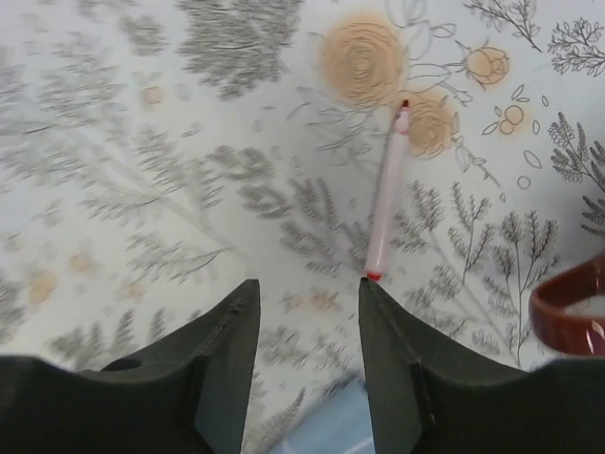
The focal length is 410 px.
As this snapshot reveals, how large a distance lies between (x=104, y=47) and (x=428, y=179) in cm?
16.7

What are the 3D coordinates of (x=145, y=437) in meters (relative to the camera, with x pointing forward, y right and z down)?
(0.056, -0.022, 0.029)

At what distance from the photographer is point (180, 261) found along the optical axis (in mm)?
215

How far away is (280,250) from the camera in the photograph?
0.210 meters

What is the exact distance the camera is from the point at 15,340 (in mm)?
231

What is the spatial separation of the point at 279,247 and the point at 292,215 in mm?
18

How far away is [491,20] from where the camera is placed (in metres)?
0.182

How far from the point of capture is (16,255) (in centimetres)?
22.2

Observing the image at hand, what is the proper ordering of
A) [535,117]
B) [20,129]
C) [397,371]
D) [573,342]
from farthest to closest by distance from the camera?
[20,129] → [535,117] → [573,342] → [397,371]

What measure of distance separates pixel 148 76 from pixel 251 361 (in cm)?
14.6

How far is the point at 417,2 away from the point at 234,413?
0.596ft

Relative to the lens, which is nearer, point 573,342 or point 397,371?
point 397,371

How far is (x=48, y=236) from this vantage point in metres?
0.218

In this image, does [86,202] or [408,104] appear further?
[86,202]

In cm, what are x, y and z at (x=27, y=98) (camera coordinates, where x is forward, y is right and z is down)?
(20.5, -13.5, -6.3)

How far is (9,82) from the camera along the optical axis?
20.5 cm

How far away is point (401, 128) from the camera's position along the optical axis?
0.194 m

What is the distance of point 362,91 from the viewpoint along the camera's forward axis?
0.193 meters

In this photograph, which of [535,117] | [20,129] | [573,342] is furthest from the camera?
[20,129]

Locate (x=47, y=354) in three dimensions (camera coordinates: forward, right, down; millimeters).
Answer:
(232, -143, 72)

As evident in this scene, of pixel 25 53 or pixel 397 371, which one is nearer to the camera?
pixel 397 371

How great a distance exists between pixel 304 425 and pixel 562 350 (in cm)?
13.7

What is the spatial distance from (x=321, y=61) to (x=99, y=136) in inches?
4.53
